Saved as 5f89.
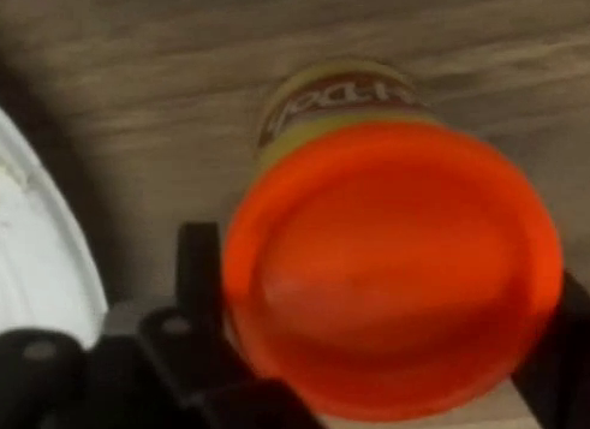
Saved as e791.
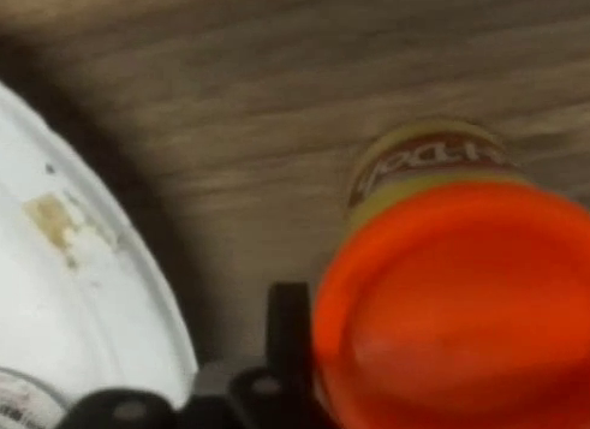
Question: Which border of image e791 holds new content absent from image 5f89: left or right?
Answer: Left

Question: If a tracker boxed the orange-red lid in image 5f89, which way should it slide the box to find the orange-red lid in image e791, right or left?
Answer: Right

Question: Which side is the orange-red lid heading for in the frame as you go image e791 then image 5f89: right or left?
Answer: Left

